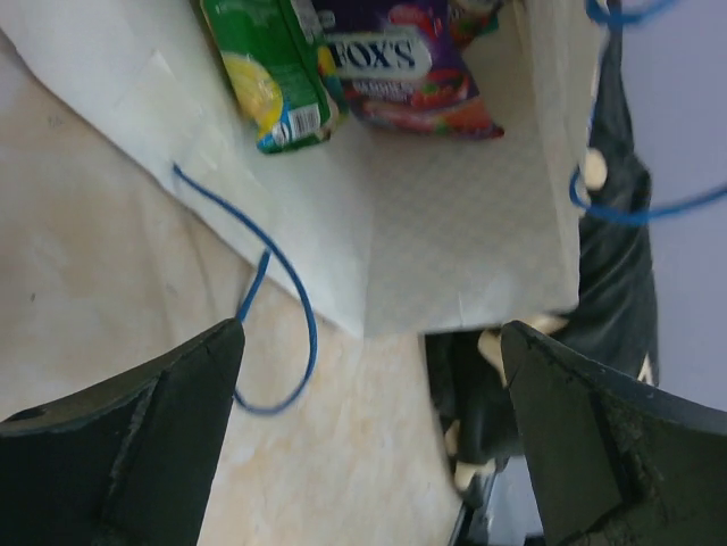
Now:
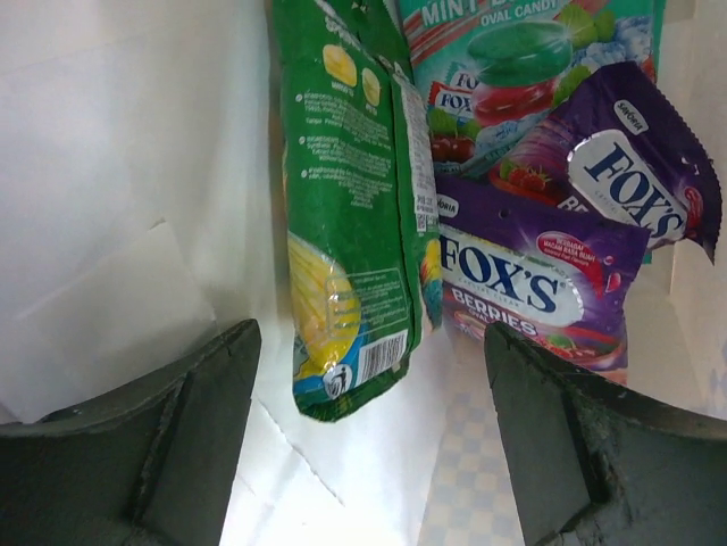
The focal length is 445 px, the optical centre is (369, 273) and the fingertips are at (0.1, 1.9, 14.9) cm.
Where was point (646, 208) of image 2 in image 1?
out of view
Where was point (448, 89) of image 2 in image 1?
out of view
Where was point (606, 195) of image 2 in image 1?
out of view
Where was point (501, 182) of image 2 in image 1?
out of view
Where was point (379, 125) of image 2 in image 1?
out of view
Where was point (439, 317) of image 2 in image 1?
[345, 106]
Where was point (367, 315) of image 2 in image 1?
[285, 92]
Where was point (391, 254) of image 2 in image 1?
[291, 55]
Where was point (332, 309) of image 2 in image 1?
[263, 90]
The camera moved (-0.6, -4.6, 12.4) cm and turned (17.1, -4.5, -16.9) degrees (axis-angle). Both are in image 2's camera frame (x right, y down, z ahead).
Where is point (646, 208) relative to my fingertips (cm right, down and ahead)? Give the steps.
Same point in image 1: out of view, so can't triangulate
Depth by eye ≈ 24.8 cm
Right of the camera ≈ 15.7 cm
Down from the camera ≈ -3.7 cm
Offset = (right, down, depth) − fingertips = (15.7, -3.7, 24.8) − (0.1, 1.9, 14.9) = (15.6, -5.6, 9.9) cm
Would the fingertips close on that exact spot? no
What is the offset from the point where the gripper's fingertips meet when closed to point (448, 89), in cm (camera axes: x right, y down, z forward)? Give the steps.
Same point in image 1: out of view, so can't triangulate
Depth by eye ≈ 24.6 cm
Right of the camera = (x − centre x) × depth ÷ focal length = (448 − 369) × 24.6 ÷ 445 = 4.4 cm
Down from the camera = (y − centre y) × depth ÷ focal length = (89 − 273) × 24.6 ÷ 445 = -10.2 cm
Offset = (right, down, depth) − fingertips = (4.4, -10.2, 24.6) − (0.1, 1.9, 14.9) = (4.3, -12.1, 9.7) cm
Would the fingertips close on that exact spot? no
